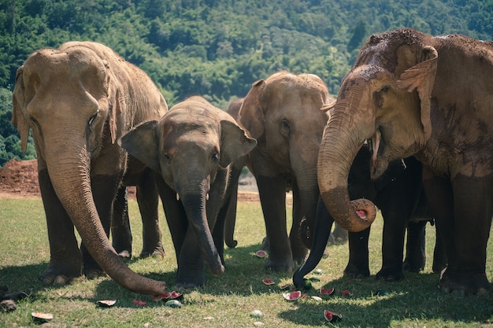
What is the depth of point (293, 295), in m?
7.471
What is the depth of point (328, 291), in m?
7.744
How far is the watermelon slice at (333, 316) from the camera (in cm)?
644.5
